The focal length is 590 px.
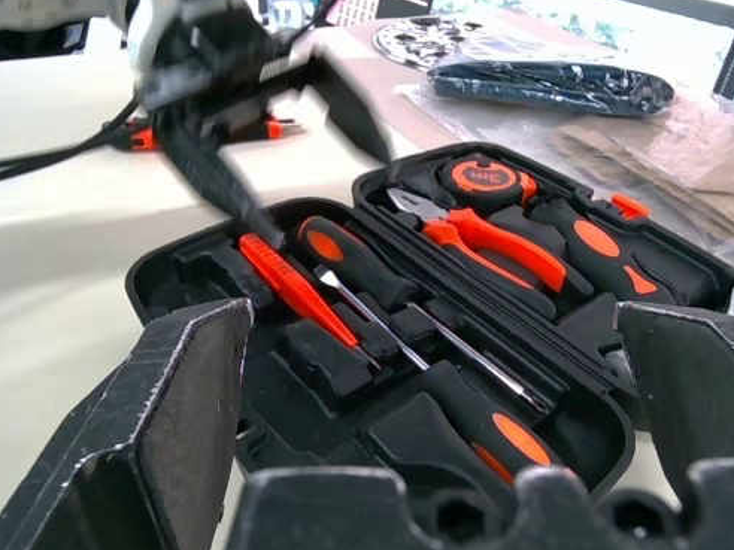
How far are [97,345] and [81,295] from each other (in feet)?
0.15

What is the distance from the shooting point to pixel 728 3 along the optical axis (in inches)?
31.13

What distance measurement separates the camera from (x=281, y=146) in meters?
0.51

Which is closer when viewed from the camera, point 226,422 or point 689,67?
point 226,422

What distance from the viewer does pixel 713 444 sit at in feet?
0.23

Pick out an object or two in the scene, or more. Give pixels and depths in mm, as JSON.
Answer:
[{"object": "slim all-orange screwdriver", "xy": [281, 285], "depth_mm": 311}]

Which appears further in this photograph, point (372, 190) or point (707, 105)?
point (707, 105)

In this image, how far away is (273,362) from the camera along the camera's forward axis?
28.8 centimetres

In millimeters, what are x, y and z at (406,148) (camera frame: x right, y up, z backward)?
(35, 110, -515)

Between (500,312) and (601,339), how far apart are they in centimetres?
5.3

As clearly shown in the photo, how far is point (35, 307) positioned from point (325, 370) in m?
0.17

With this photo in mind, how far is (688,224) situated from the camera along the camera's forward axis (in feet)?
1.33

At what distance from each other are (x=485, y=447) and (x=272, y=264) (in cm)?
14.9

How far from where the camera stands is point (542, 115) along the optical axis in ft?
1.84

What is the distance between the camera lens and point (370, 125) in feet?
1.15

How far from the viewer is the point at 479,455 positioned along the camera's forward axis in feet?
0.79

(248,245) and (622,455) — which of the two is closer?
(622,455)

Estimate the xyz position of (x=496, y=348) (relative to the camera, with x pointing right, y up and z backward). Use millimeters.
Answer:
(65, -36, -290)
